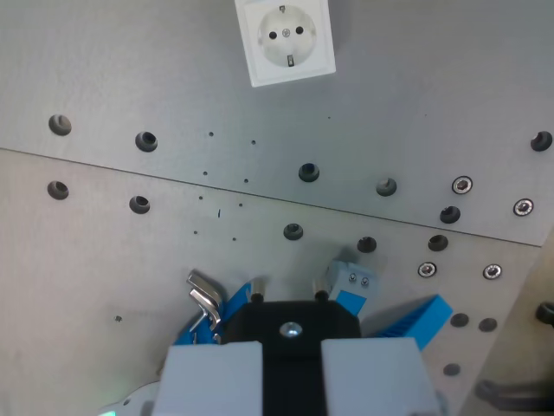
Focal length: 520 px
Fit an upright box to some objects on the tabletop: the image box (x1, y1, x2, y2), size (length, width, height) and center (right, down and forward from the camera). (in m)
blue plastic holder: [376, 296, 453, 350], [0.072, 0.029, 0.027], [0.137, 0.116, 0.519] m

